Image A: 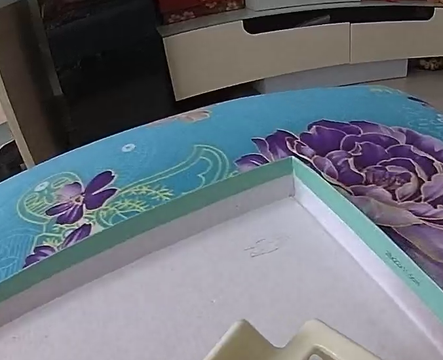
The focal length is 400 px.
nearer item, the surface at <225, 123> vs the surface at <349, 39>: The surface at <225, 123>
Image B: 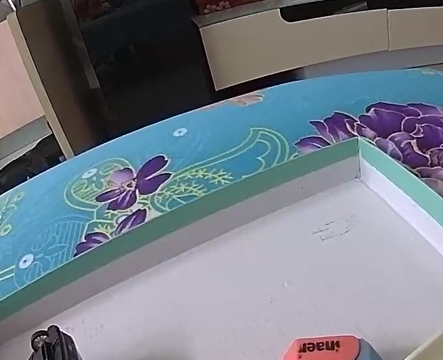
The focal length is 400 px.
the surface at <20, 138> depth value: 1534 mm
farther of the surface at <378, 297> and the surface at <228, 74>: The surface at <228, 74>
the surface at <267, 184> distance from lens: 250 mm
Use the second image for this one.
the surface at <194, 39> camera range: 1207 mm
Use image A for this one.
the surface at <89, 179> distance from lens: 355 mm
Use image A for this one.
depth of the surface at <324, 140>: 331 mm
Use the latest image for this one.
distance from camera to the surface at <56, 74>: 1063 mm
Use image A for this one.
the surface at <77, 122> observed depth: 1251 mm
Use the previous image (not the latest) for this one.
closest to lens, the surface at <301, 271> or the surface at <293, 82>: The surface at <301, 271>
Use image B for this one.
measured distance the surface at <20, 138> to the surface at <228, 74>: 892 mm
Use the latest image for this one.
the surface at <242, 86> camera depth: 1439 mm
